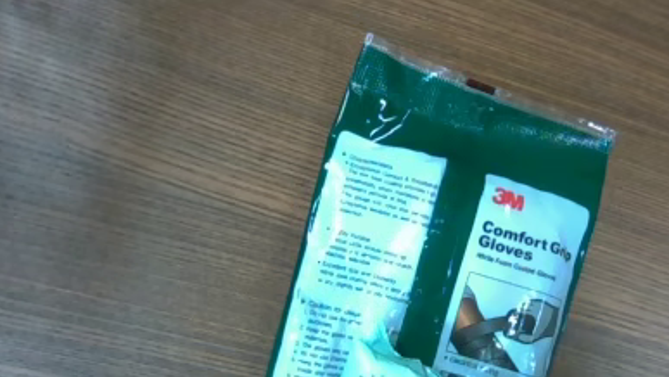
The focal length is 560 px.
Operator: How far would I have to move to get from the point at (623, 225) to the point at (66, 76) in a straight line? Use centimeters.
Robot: I'd say 27.5 cm.
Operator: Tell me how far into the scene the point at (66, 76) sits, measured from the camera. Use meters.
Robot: It's 0.264 m away.
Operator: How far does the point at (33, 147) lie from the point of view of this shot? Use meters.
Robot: I'd say 0.259 m.
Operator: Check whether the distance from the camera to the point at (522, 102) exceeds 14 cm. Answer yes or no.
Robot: yes
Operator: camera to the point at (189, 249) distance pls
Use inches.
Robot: Maybe 10.2 in.
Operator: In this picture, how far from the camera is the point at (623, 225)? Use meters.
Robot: 0.275 m from the camera.
